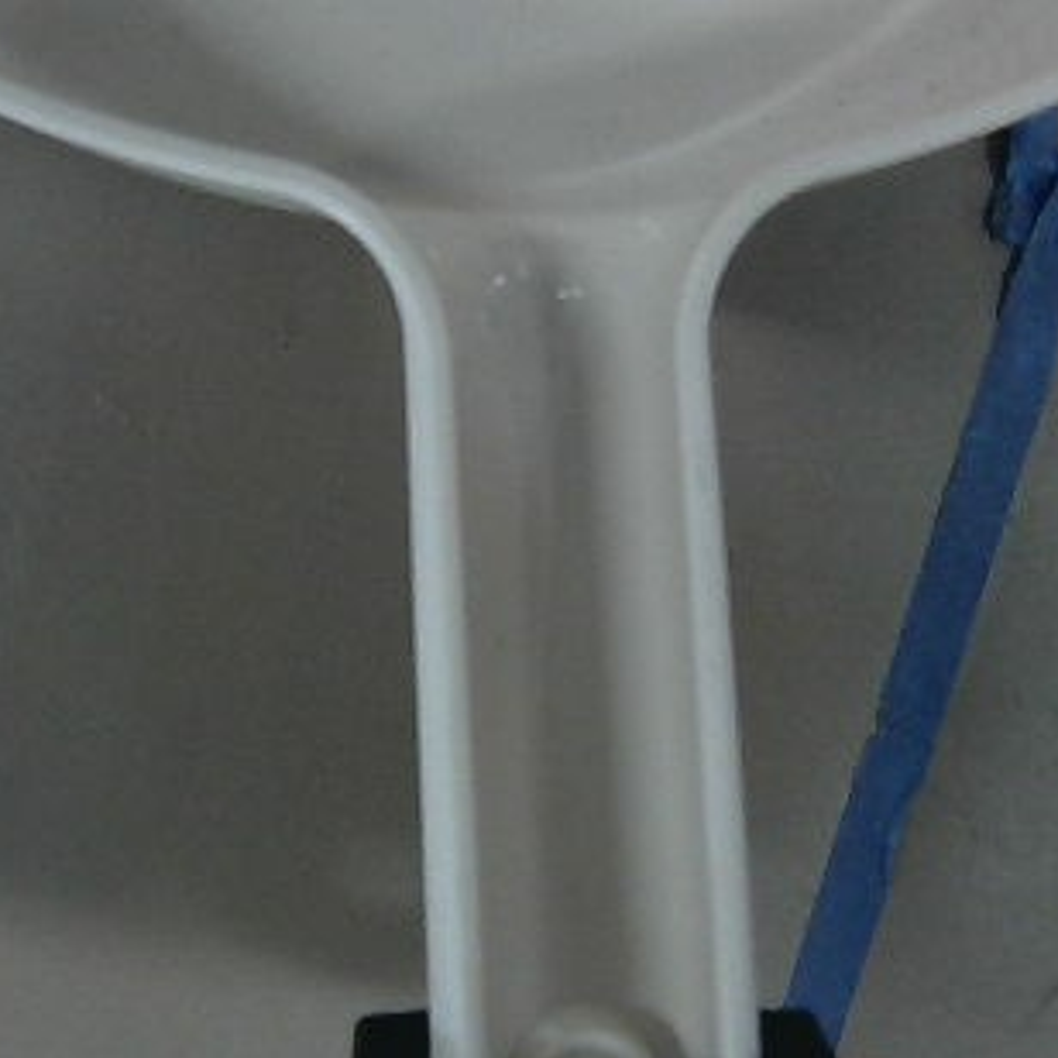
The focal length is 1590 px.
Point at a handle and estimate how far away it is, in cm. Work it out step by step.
Position in the image: (595, 1008)
Opposite edges: (424, 798), (740, 788)
Size in the image = sqrt((740 - 424)^2 + (798 - 788)^2) = 316 px
Real size: about 2.9 cm
Depth = focal length * real size / size in the image = 1590 * 2.9 / 316 = 14.6 cm
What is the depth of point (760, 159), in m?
0.211
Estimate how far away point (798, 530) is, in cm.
23.4
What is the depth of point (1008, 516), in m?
0.234
